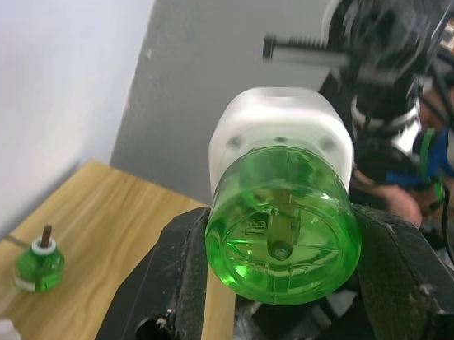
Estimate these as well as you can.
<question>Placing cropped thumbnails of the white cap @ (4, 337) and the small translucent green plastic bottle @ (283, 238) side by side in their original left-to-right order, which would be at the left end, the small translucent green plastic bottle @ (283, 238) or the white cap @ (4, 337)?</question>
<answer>the white cap</answer>
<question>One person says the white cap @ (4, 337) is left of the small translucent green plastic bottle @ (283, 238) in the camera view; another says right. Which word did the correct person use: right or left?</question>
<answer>left</answer>
